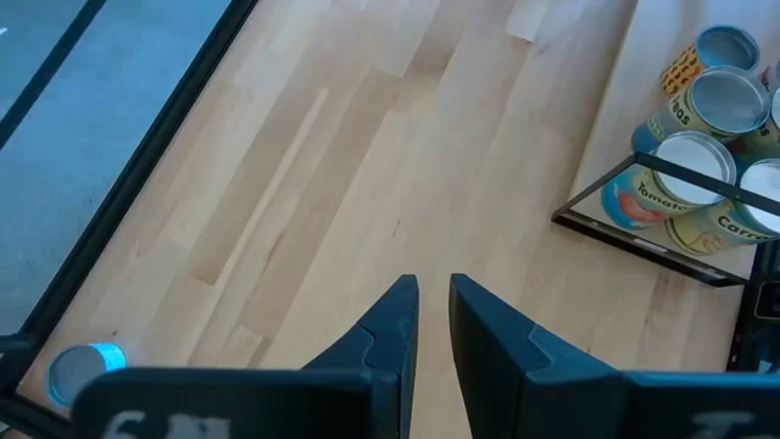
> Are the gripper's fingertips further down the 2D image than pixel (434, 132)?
Yes.
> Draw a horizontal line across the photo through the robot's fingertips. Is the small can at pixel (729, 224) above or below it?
In the photo, the small can at pixel (729, 224) is above the robot's fingertips.
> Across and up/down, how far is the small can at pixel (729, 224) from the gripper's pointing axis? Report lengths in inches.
Go 11.3 in right and 2.5 in down.
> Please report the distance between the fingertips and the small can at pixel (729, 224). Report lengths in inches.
14.7 in in a straight line.
